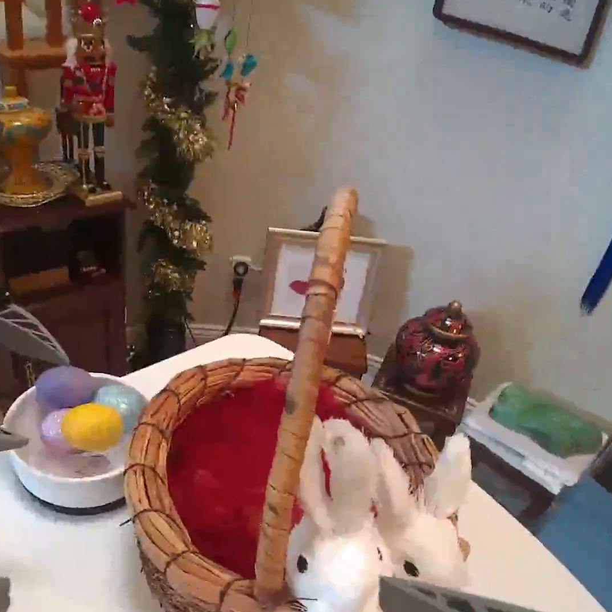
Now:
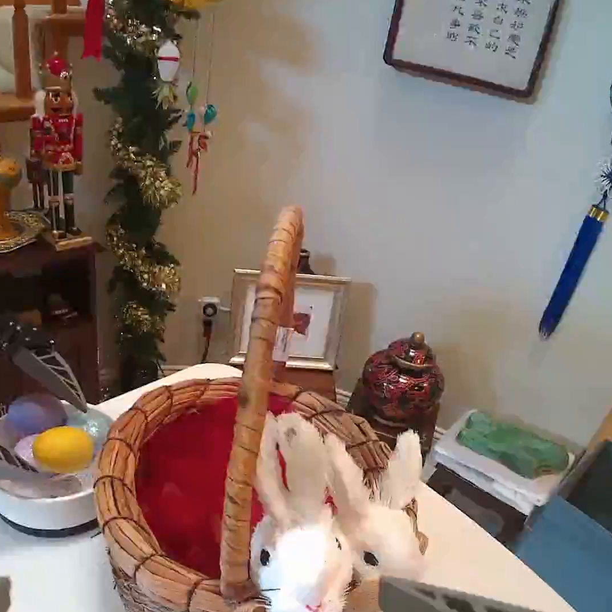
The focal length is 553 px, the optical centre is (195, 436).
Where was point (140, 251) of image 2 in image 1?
[171, 207]
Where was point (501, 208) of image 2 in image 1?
[550, 175]
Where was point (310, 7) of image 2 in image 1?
out of view
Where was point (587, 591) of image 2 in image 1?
[610, 577]
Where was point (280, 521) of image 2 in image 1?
[319, 528]
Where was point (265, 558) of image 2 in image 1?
[302, 565]
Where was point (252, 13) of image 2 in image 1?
out of view
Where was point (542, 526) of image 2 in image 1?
[570, 507]
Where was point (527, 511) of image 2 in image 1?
[556, 490]
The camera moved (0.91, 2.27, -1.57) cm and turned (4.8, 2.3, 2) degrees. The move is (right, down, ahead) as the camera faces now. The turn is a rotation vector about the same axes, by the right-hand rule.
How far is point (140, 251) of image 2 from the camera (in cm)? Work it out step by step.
Same point in image 1: (171, 207)
Lens distortion: small
Corrected for the turn = (171, 207) rotated by (-4.8, -2.3, -2) degrees = (143, 260)
Disparity in y = 260 - 251 = 9 px, too small to triangulate
Depth by eye: about 138.6 cm
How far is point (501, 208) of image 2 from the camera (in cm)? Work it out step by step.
Same point in image 1: (550, 175)
Lens distortion: too large to triangulate
Depth by eye: about 128.7 cm
